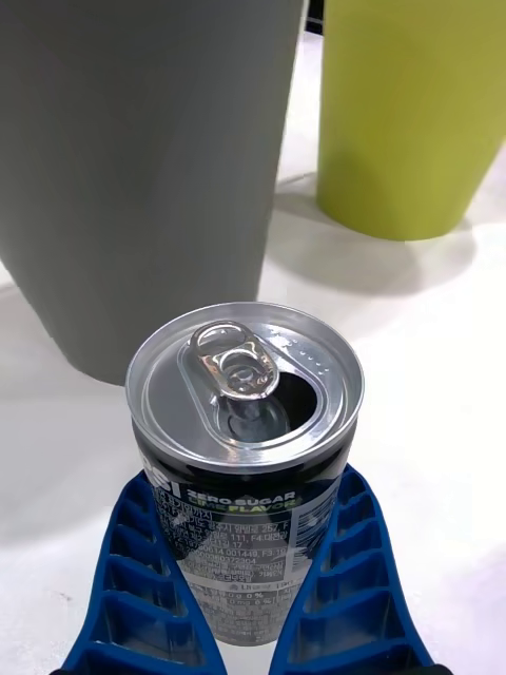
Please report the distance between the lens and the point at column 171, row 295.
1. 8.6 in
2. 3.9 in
1. 8.6 in

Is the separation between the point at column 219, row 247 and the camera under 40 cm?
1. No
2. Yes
2. Yes

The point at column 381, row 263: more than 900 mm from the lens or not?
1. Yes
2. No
2. No

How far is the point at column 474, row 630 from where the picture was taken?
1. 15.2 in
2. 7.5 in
2. 7.5 in

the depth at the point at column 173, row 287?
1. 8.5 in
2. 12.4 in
1. 8.5 in

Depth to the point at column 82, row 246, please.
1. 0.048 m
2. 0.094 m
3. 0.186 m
3. 0.186 m

